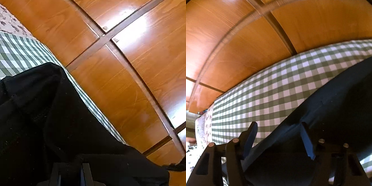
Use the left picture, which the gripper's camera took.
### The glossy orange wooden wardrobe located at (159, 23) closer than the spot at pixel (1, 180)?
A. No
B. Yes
A

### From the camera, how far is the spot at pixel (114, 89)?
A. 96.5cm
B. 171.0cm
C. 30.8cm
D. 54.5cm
D

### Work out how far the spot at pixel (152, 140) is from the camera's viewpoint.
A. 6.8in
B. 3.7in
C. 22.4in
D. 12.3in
C

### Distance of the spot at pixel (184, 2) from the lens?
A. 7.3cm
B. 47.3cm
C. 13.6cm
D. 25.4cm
B

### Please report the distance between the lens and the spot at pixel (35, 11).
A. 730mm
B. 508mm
B

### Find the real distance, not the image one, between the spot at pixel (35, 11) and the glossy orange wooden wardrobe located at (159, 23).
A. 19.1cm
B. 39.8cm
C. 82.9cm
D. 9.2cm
B

